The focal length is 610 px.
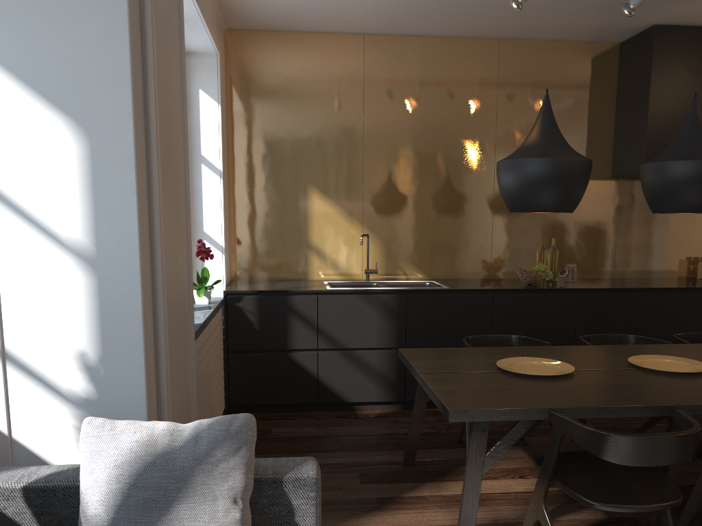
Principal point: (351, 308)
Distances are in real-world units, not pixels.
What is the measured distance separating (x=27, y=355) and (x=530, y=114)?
418cm

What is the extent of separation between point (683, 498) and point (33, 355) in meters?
3.02

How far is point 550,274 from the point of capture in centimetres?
454

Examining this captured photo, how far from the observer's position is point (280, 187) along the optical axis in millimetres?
4769

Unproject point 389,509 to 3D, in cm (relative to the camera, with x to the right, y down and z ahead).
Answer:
(18, 97, 290)

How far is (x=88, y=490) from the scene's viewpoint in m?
1.58

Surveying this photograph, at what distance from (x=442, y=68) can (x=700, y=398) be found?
3308 mm

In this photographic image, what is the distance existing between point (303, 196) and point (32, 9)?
301 cm

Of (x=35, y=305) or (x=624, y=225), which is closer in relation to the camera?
(x=35, y=305)

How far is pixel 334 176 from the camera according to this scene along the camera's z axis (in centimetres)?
480

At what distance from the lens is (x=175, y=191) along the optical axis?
258 centimetres

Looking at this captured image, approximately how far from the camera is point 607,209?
16.6ft

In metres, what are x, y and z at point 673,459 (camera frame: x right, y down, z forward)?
(1.10, 0.52, 2.06)

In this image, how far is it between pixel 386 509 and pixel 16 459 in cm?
162

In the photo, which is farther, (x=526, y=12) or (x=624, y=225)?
(x=624, y=225)

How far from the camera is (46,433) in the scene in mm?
2041

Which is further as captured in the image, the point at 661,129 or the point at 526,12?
the point at 661,129

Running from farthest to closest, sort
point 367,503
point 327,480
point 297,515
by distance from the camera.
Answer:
1. point 327,480
2. point 367,503
3. point 297,515

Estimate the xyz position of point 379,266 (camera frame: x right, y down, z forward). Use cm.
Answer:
(23, -35, 494)

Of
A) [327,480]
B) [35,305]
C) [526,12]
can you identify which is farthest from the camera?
[526,12]

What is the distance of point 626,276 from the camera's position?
16.9ft

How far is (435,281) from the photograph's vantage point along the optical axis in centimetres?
484

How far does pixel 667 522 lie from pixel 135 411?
2.05m
